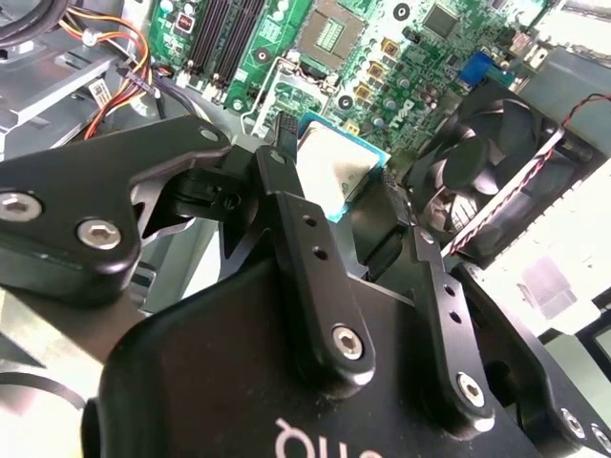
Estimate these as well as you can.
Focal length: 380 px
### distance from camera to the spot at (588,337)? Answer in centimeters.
141.6 centimeters

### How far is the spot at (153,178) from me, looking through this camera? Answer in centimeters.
8.6 centimeters

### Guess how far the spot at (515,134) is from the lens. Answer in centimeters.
21.1 centimeters

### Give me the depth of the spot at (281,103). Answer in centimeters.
31.1 centimeters

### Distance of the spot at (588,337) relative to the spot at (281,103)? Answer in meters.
1.642 meters

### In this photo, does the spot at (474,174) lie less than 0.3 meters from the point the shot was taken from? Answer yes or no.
Yes

